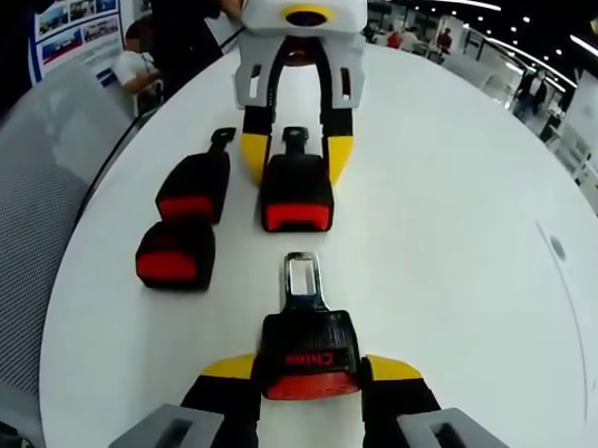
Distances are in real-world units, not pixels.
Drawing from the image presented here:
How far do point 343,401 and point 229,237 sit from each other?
0.137m

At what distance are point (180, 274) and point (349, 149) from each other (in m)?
0.157

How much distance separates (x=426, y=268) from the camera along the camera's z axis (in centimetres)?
16.0

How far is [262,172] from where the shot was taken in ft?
0.634

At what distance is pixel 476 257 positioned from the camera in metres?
0.167

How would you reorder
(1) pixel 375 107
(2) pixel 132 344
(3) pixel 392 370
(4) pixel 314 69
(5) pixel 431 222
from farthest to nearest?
(4) pixel 314 69 > (1) pixel 375 107 > (5) pixel 431 222 > (2) pixel 132 344 > (3) pixel 392 370

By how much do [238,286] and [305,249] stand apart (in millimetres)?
54

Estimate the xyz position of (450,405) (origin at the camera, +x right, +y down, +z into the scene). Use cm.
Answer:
(9.8, 11.4, 9.4)

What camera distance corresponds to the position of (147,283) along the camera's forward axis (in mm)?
131

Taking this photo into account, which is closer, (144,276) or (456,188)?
(144,276)

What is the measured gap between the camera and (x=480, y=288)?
0.487 feet

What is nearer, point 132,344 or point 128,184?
point 132,344

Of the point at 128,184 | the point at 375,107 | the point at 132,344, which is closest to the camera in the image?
the point at 132,344

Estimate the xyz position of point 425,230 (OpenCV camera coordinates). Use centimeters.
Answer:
(10.9, 0.4, 18.4)

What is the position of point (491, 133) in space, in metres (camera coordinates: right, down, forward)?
(0.433, -0.220, 0.376)

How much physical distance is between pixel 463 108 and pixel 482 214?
441 mm

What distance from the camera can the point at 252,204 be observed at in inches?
7.68

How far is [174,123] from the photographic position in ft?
1.005

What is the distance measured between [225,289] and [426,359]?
0.462 feet

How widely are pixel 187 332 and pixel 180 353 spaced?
1.5 centimetres

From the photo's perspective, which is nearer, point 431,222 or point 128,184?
point 431,222

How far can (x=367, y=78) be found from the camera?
47.5 centimetres

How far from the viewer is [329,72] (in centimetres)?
15.8
